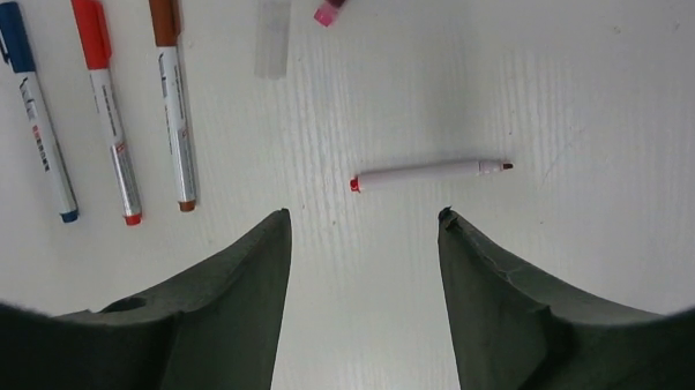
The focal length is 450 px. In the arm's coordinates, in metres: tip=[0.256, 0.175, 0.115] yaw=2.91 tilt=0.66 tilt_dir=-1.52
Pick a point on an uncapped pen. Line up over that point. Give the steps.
Uncapped pen: pixel (430, 172)
Where the gripper would land: (405, 147)
Error right in the image: about 0.014 m
Error up in the image: about -0.013 m
Image right, in the arm's axes = (cos(yaw), sin(yaw)) = (cos(2.91), sin(2.91)) = (-0.973, 0.230)
Image up, in the arm's axes = (-sin(yaw), cos(yaw)) = (-0.230, -0.973)
Move = error right * image right + error up * image up = 0.014 * (-0.973, 0.230) + (-0.013) * (-0.230, -0.973) = (-0.011, 0.016) m
Goal = tip + move = (0.256, 0.175) + (-0.011, 0.016) = (0.245, 0.191) m
Length of the move = sqrt((-0.011)^2 + 0.016^2) = 0.019 m
Already lined up (within 0.02 m)? 0.019 < 0.02, so yes
